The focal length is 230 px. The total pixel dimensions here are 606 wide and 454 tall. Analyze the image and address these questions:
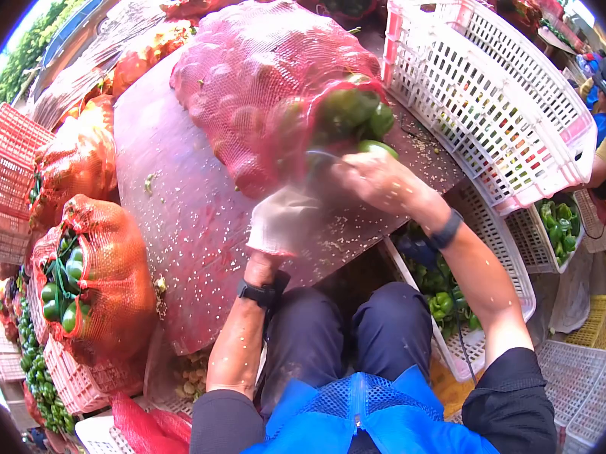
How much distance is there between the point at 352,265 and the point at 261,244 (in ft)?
1.53

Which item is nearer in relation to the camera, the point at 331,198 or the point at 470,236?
the point at 470,236

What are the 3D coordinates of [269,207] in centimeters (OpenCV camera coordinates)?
(-4.9, -2.8, 33.8)

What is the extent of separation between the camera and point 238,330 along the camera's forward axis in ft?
1.06

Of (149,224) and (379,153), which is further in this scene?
(149,224)

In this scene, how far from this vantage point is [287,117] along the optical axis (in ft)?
1.02

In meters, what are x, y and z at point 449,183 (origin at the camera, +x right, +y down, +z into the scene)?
(0.339, -0.104, 0.456)

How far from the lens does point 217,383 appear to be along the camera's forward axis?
0.944 ft

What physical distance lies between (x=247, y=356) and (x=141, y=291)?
257 mm

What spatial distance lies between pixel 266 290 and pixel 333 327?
14.4 centimetres

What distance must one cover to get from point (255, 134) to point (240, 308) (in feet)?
0.91

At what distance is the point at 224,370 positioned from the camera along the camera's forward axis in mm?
295

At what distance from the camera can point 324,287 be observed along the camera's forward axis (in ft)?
2.63

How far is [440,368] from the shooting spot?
626 millimetres

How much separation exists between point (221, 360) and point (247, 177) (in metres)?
0.31

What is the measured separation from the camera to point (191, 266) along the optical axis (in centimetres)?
51.2

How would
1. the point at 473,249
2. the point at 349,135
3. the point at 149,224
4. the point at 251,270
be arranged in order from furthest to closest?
the point at 149,224, the point at 349,135, the point at 251,270, the point at 473,249

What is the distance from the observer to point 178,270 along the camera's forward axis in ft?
1.70

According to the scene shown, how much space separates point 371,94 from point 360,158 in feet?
0.57

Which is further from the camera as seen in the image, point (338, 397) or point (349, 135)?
point (349, 135)

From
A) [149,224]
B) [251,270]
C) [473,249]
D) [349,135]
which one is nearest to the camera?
[473,249]

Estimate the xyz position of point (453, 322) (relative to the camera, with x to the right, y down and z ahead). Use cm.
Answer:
(51.6, 32.7, 63.1)

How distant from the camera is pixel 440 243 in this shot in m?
0.28
